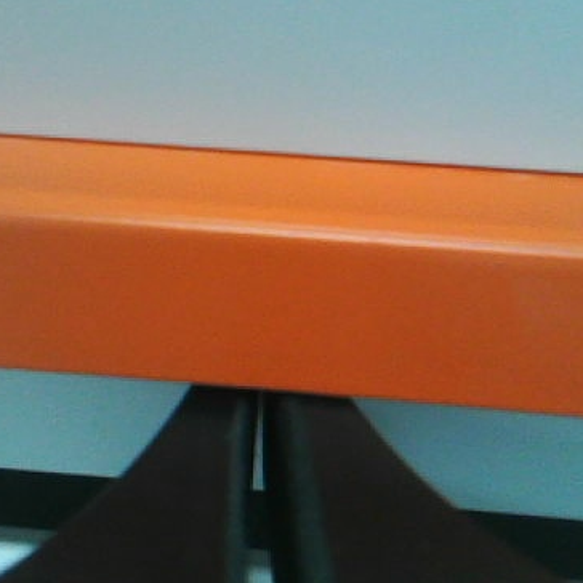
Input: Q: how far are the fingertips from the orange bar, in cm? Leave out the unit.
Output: 4.8
